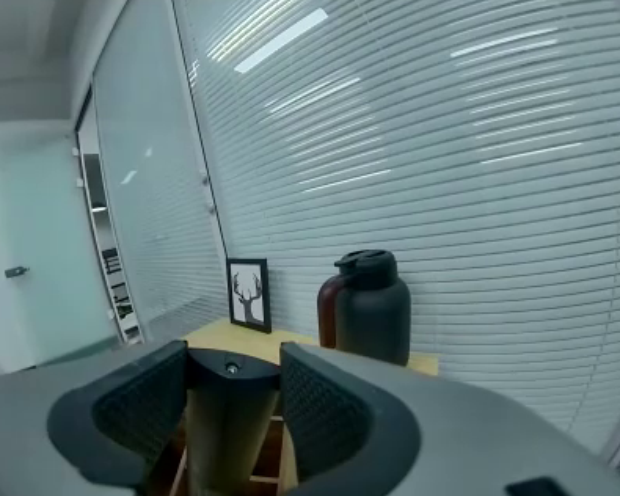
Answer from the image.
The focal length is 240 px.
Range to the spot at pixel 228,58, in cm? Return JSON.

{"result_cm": 51.0}

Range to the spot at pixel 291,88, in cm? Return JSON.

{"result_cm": 47.0}

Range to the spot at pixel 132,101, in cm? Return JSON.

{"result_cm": 77.4}

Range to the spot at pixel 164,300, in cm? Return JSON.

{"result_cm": 101.4}

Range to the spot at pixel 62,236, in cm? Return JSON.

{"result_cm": 143.3}

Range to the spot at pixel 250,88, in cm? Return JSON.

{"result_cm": 51.3}

